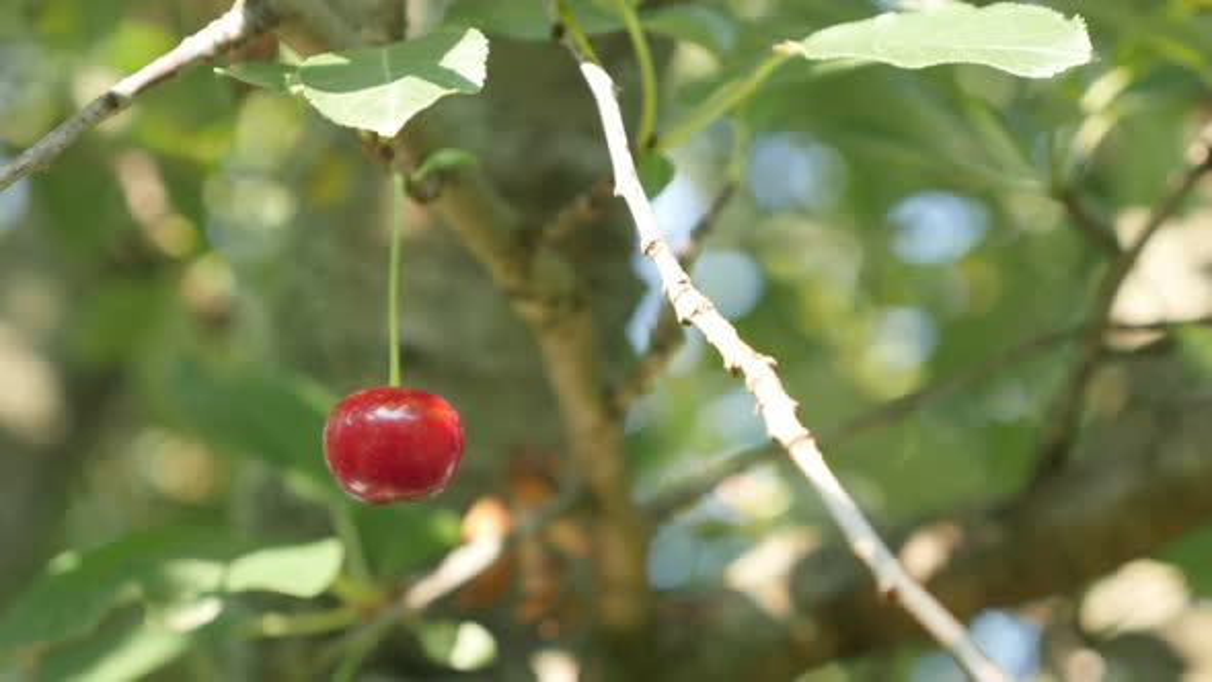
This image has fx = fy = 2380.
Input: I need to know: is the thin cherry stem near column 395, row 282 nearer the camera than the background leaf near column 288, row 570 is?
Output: Yes.
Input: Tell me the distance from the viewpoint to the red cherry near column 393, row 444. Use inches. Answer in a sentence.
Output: The red cherry near column 393, row 444 is at a depth of 13.6 inches.
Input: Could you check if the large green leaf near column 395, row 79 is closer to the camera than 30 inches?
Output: Yes.
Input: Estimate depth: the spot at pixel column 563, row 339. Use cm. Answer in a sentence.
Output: Looking through the camera, the spot at pixel column 563, row 339 is about 38.8 centimeters away.
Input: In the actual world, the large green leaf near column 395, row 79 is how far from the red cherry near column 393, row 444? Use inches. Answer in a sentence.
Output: The direct distance between the large green leaf near column 395, row 79 and the red cherry near column 393, row 444 works out to 2.4 inches.
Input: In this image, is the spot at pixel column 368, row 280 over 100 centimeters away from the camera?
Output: No.
